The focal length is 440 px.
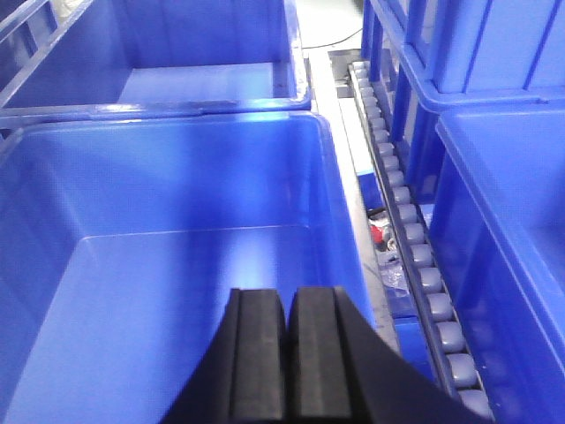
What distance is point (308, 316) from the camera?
0.100 metres

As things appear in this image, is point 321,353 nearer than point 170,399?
Yes

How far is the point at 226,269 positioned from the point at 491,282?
27.1 cm

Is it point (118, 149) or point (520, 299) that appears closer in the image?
point (520, 299)

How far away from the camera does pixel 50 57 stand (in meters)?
0.598

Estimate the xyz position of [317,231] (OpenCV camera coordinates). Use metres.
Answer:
(0.039, 0.039, 0.486)

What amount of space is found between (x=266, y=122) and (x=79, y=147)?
0.201m

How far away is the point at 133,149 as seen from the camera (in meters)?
0.465

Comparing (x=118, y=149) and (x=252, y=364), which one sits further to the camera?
(x=118, y=149)

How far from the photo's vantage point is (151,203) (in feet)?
1.695

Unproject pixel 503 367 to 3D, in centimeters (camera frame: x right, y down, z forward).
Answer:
(19.4, 15.0, 38.6)

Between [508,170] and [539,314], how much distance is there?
0.838 ft

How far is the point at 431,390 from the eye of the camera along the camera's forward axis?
0.240ft

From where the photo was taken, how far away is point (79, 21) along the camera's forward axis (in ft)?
2.263

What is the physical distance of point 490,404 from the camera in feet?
1.348

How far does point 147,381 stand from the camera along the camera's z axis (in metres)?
0.402

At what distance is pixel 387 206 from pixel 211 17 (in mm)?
514

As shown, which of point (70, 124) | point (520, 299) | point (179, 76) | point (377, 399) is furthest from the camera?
point (179, 76)

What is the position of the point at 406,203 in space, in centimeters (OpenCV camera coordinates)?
(17.1, 0.9, 60.5)

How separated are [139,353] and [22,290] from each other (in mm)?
131

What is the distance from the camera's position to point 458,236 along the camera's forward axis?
0.459 meters

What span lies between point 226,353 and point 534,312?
260 mm

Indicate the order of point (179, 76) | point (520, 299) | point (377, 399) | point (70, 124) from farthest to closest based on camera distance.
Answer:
point (179, 76) > point (70, 124) > point (520, 299) > point (377, 399)
